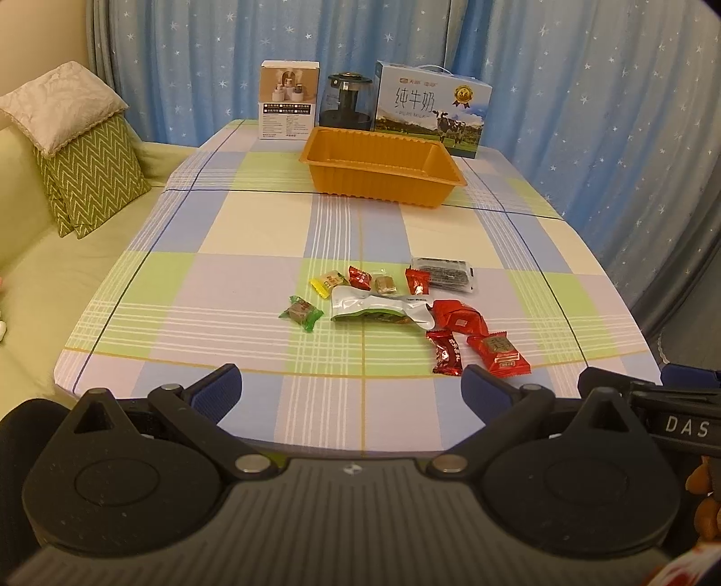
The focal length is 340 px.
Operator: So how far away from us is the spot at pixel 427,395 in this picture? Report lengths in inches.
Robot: 12.1 inches
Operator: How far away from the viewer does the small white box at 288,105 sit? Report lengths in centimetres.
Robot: 68.1 centimetres
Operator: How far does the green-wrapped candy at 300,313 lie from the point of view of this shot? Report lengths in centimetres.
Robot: 34.8 centimetres
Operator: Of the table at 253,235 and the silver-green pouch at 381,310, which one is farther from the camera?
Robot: the table
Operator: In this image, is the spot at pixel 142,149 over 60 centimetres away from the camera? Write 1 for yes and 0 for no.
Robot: 1
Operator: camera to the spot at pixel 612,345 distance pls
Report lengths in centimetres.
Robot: 36.8 centimetres
